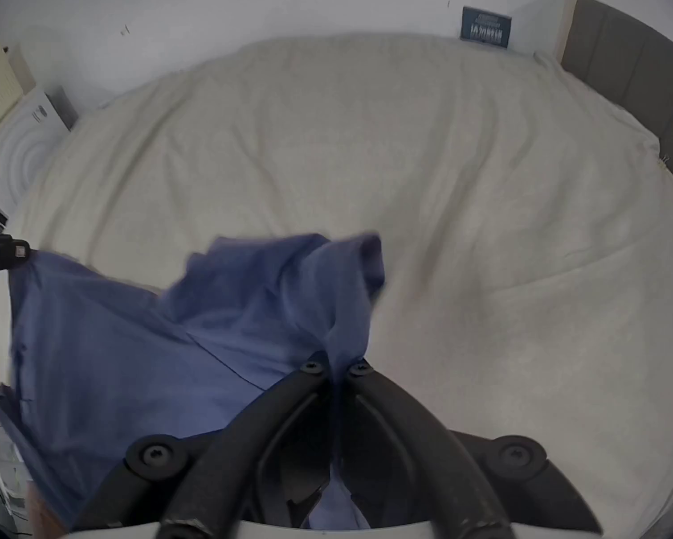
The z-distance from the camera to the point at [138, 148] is 32 centimeters.
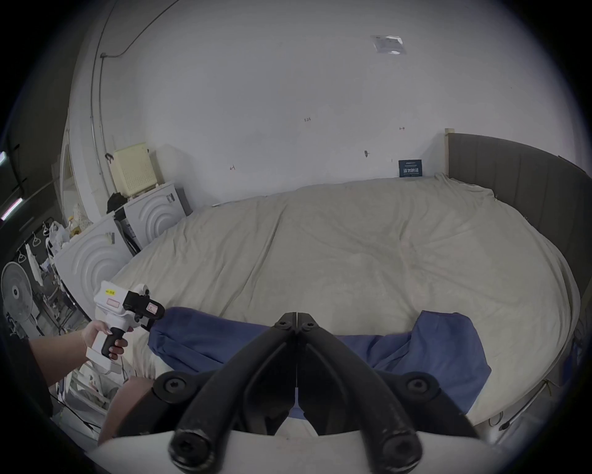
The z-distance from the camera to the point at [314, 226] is 61 centimeters.
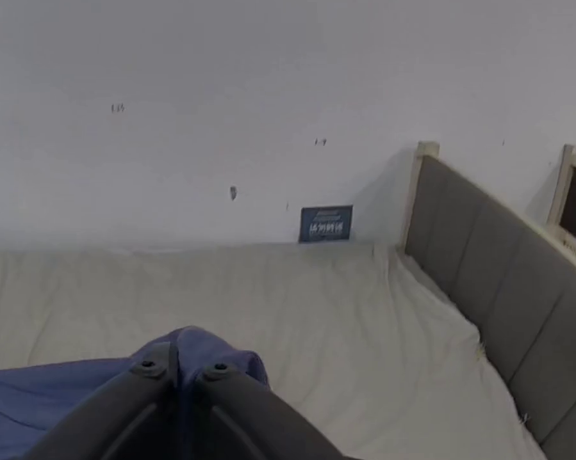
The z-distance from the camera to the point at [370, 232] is 129 centimeters.
